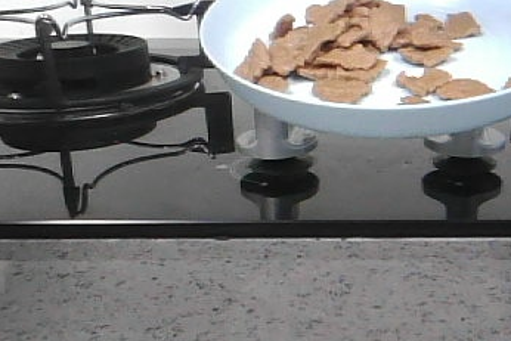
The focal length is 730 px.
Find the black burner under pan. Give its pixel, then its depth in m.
(115, 59), 0.493 m
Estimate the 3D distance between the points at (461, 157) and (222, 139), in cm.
27.3
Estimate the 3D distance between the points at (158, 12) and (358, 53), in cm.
52.4
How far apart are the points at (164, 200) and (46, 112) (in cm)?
40.2
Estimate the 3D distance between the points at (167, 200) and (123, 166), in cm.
6.3
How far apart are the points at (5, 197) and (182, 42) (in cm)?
29.3
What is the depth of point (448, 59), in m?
0.334
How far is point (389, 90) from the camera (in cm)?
31.9
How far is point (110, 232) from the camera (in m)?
0.313
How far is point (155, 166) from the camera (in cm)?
84.4
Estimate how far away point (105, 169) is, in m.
0.849
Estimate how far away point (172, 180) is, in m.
0.851
